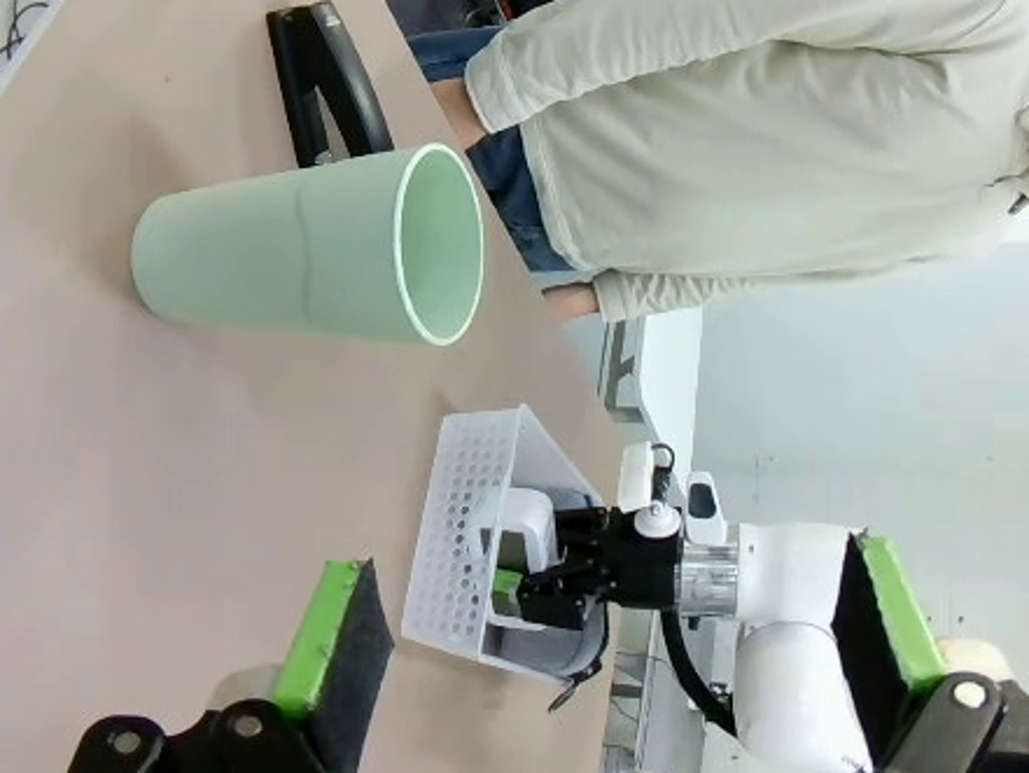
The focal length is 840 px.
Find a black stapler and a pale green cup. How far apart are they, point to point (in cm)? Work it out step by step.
Black stapler: at (316, 52), depth ~ 47.9 cm
Pale green cup: at (351, 246), depth ~ 32.7 cm
Offset across the image ~ 15.3 cm
Depth offset = 47.9 - 32.7 = 15.2 cm
Total distance = sqrt(offset across the image**2 + depth offset**2) = sqrt(15.3**2 + 15.2**2) = 21.6 cm
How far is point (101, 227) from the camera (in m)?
0.361
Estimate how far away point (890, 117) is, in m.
0.790
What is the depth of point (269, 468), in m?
0.490
